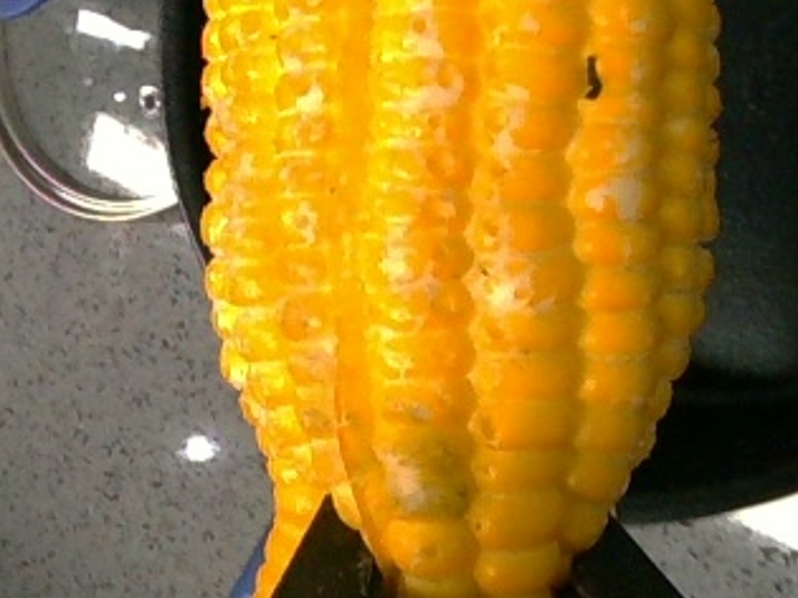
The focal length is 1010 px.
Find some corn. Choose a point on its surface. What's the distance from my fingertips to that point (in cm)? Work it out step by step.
Where the fingertips would meet: at (422, 487), depth ≈ 10.0 cm
Corn: at (462, 21), depth ≈ 7.8 cm
Ahead = object depth - fingertip depth = 7.8 - 10.0 = -2.2 cm
Right of the fingertips ≈ 0.1 cm
Down from the fingertips ≈ -4.1 cm
Total distance = √(ahead² + right² + down²) = √((-2.2)² + 0.1² + (-4.1)²) = 4.7 cm
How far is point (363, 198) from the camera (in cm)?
8.2
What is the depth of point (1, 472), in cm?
36.0
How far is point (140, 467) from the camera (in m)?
0.318
